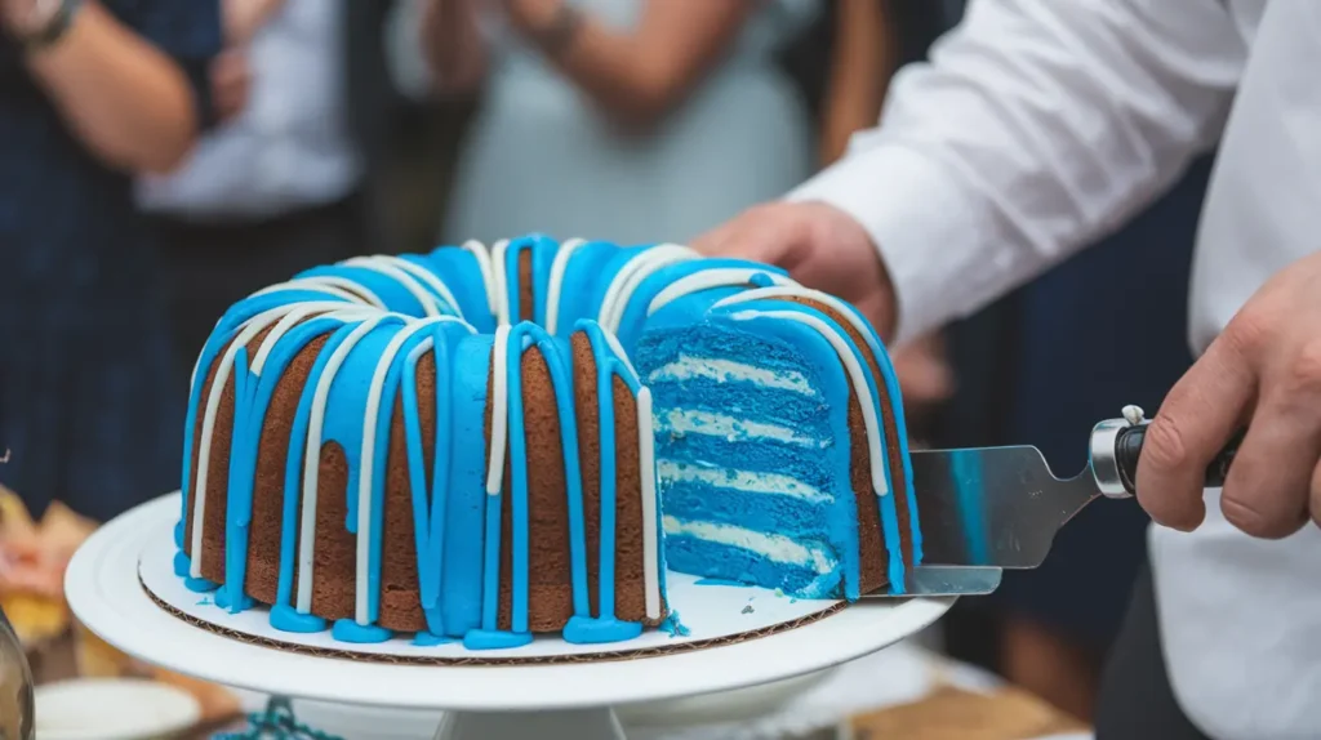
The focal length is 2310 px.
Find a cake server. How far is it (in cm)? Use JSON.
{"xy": [1015, 504], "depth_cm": 81.4}
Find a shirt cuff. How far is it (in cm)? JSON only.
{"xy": [916, 231], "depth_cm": 94.1}
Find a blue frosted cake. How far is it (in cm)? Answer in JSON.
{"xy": [539, 442], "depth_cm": 80.2}
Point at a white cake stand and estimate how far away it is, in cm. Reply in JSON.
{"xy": [454, 687], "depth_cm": 74.1}
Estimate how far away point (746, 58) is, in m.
1.392
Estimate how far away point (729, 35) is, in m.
1.352
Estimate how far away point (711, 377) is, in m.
0.879
